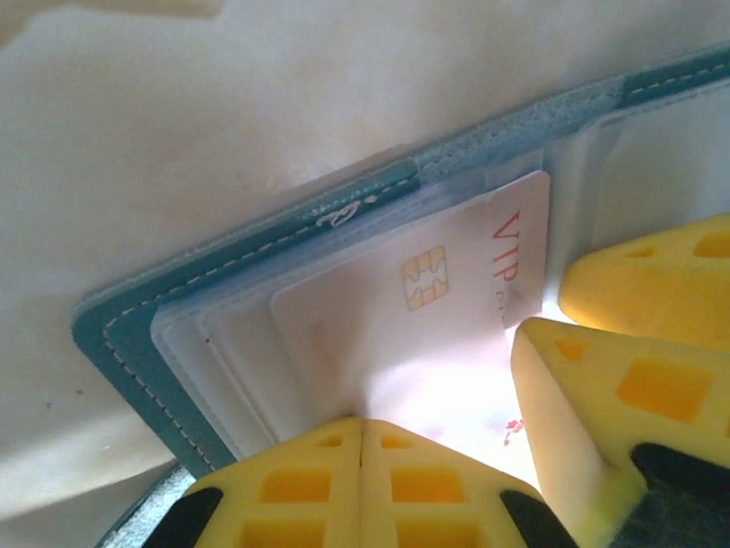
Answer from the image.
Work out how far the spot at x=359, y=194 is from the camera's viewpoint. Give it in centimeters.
7.4 cm

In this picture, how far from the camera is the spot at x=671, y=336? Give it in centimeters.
8.8 cm

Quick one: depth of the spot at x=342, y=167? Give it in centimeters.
7.2 cm

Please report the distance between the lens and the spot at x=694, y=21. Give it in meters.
0.088 m

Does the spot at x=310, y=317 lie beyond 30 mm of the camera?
yes

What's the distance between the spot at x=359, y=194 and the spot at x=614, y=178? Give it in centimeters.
5.6 cm

